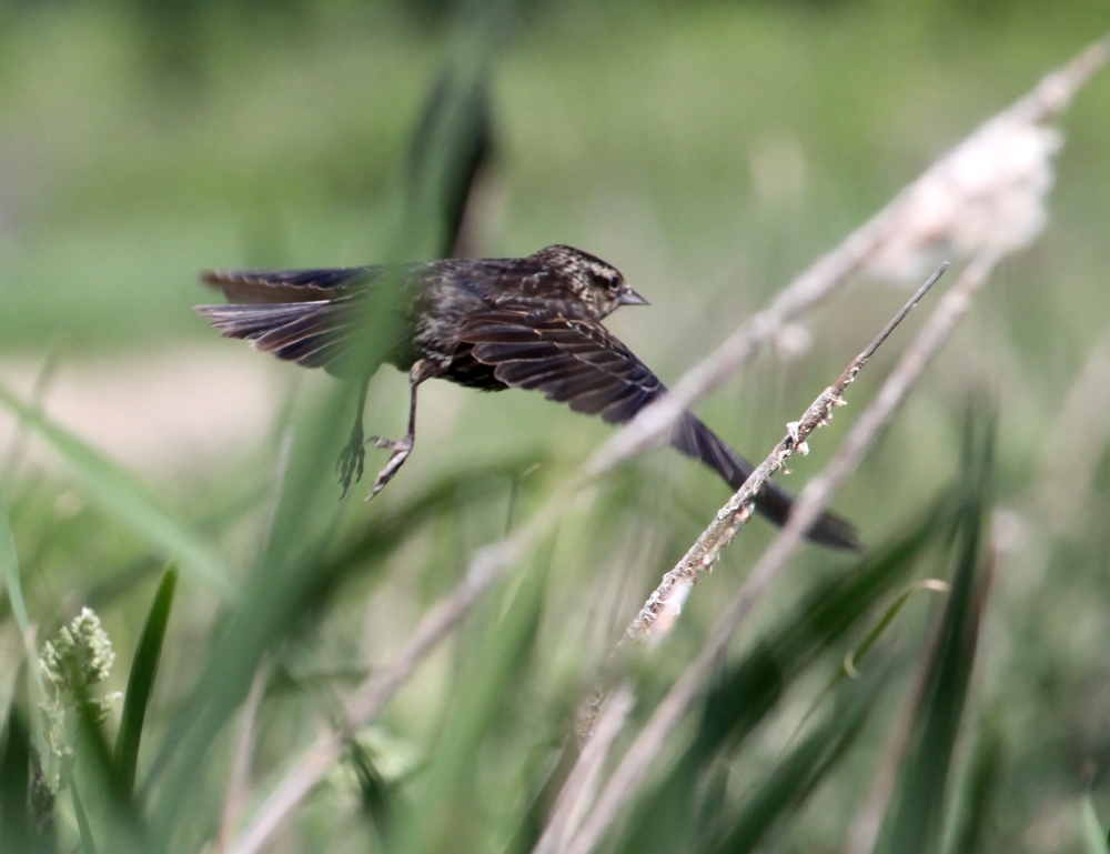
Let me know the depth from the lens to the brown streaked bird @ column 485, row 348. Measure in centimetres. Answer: 89 cm
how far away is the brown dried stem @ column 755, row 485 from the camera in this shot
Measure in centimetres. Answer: 89 cm
